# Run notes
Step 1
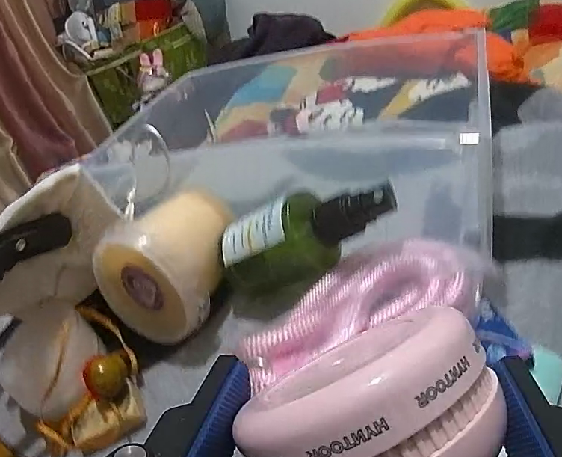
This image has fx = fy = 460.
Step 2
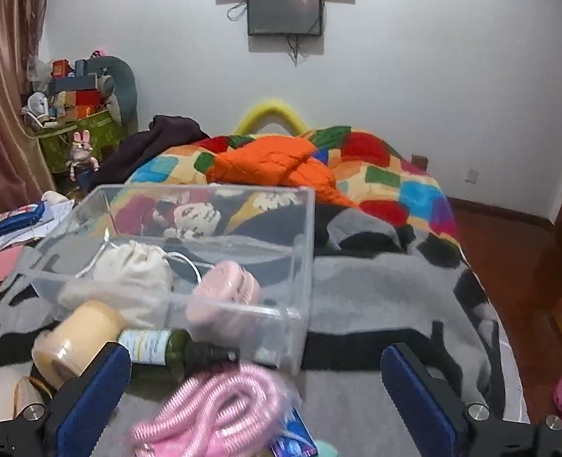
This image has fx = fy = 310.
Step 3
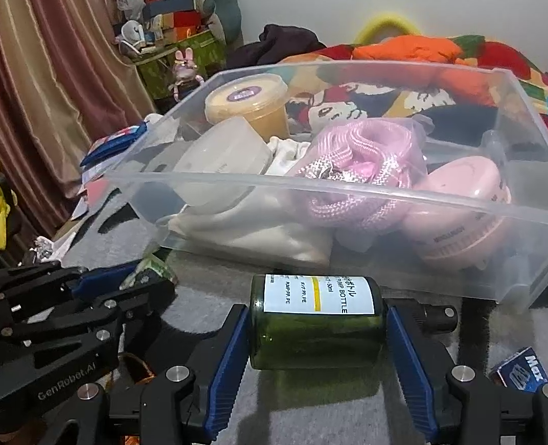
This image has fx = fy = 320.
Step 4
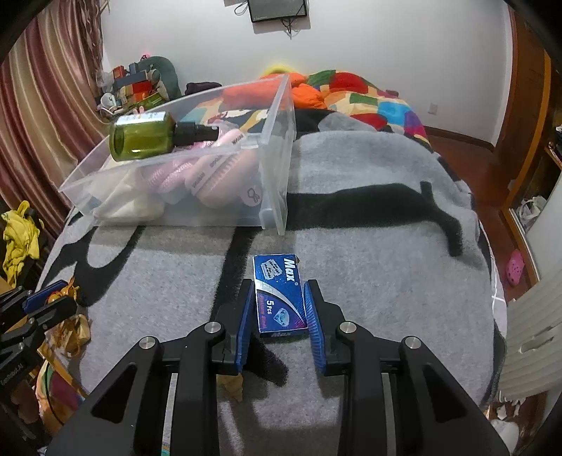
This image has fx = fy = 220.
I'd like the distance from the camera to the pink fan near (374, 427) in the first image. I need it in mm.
74

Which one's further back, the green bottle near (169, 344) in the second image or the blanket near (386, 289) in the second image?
blanket

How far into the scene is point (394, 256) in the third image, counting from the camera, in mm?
144

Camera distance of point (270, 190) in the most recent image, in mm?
131

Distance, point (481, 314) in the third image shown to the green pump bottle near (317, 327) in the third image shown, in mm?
99

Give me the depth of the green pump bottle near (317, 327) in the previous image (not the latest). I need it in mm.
111

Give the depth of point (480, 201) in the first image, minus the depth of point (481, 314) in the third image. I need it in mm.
65

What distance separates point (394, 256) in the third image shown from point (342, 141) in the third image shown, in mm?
87

